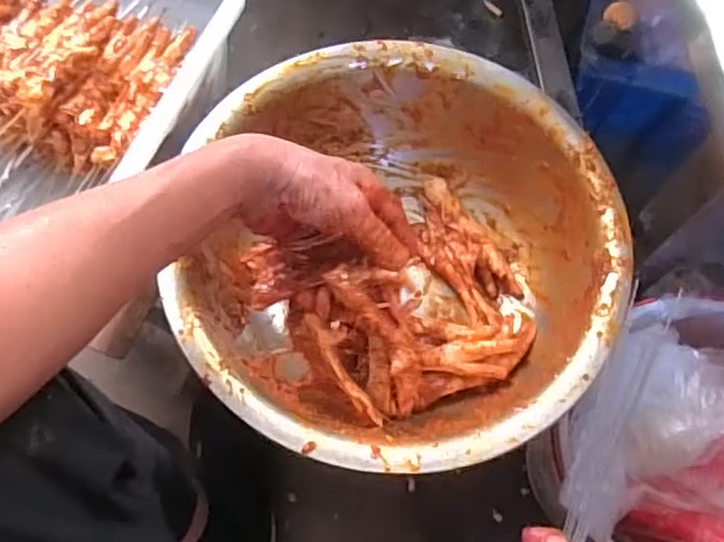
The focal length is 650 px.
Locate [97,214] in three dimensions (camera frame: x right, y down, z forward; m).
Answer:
(-0.127, -0.028, 0.312)

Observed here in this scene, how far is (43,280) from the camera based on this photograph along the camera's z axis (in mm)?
283

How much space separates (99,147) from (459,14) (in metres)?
0.594

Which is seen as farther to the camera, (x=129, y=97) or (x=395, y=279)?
(x=129, y=97)

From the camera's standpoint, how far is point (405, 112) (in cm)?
53.9

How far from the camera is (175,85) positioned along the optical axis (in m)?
0.517

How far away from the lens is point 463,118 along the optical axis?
533 mm

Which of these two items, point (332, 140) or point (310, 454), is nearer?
point (310, 454)

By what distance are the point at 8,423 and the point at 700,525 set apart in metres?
0.515

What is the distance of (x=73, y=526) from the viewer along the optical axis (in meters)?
0.322

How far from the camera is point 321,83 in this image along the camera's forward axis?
20.05 inches

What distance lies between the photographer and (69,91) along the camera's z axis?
1.825 ft

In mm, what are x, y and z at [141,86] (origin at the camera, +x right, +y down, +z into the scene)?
(-186, -157, 546)

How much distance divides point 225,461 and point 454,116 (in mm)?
439

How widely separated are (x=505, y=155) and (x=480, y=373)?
7.24 inches

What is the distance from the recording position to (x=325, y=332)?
17.59 inches

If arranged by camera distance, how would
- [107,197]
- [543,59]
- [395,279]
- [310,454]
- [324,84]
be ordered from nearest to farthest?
[107,197], [310,454], [395,279], [324,84], [543,59]

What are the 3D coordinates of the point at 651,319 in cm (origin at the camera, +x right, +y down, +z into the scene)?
(24.6, 4.0, 54.4)

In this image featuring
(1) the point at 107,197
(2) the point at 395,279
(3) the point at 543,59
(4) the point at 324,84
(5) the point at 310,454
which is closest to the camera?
(1) the point at 107,197

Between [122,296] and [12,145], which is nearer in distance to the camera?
[122,296]

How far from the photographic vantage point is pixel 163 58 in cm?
55.0

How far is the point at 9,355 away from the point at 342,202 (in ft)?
0.665

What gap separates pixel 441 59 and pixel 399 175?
0.114m
